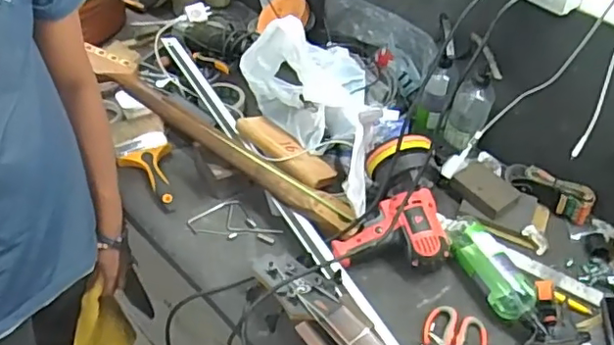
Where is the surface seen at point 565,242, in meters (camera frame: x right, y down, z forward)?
(0.438, 0.119, 0.975)

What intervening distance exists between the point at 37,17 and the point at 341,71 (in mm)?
551

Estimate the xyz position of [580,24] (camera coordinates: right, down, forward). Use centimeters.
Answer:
(39.7, -21.4, 83.7)

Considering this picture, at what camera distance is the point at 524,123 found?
0.991 m

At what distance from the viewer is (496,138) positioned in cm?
104.3

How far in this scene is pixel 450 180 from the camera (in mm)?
1006

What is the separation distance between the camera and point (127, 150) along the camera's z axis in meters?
1.047

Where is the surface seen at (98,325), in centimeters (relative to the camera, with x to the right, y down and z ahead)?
(-38.8, 28.5, 106.6)

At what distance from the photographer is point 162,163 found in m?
1.063

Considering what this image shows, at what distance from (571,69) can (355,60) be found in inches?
16.90

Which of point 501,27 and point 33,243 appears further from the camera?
point 501,27

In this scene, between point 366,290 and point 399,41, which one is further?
point 399,41

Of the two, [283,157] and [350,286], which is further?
[283,157]

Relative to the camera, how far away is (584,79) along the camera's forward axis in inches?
34.54

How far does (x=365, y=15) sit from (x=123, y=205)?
1.954 feet

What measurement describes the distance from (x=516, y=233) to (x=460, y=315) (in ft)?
0.636

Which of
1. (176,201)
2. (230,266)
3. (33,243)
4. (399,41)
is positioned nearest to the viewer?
(33,243)

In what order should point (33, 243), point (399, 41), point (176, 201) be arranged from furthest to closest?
point (399, 41) → point (176, 201) → point (33, 243)

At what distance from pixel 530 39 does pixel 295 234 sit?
18.76 inches

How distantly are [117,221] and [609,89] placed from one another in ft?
2.634

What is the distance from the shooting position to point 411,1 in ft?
3.523

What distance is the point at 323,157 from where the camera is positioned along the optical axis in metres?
1.051

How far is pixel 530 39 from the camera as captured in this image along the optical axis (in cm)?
88.6
